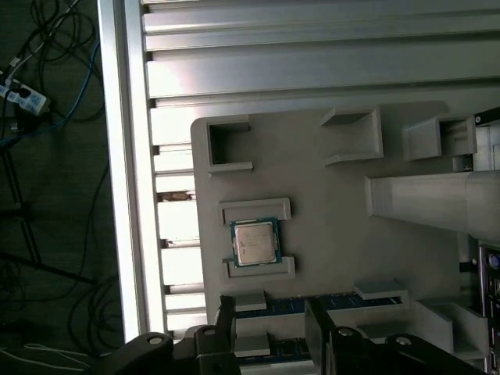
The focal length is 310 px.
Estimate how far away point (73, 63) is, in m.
1.084
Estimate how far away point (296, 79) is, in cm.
26.2
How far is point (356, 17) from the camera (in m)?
0.262
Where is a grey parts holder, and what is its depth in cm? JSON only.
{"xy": [355, 128], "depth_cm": 25.4}
